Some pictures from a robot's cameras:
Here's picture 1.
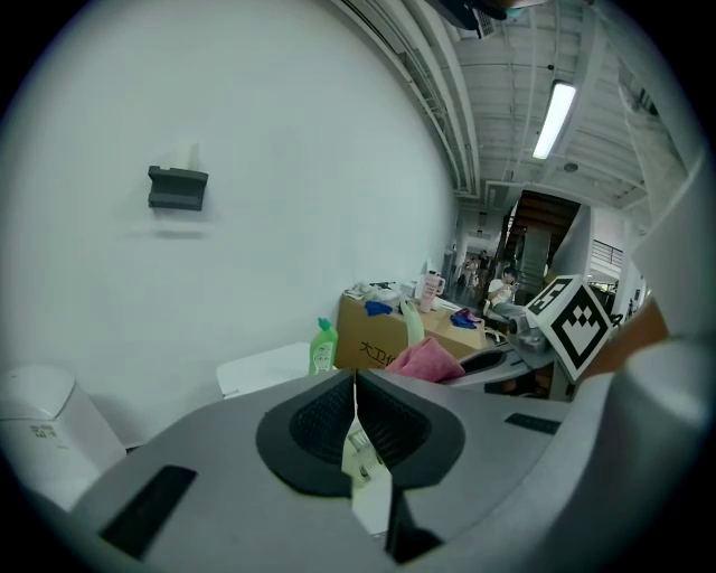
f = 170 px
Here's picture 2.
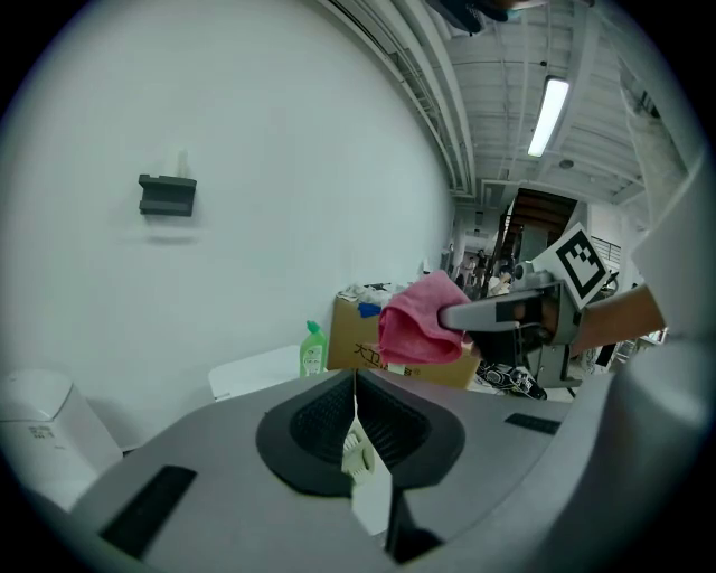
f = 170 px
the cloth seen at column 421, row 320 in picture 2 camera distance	173mm
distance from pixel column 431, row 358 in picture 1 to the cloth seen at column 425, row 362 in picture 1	7mm
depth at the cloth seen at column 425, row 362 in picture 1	165mm
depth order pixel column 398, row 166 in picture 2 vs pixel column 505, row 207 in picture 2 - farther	pixel column 505, row 207 in picture 2
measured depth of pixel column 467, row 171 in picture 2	2057mm
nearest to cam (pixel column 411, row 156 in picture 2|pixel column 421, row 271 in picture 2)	pixel column 411, row 156 in picture 2
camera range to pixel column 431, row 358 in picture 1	166mm
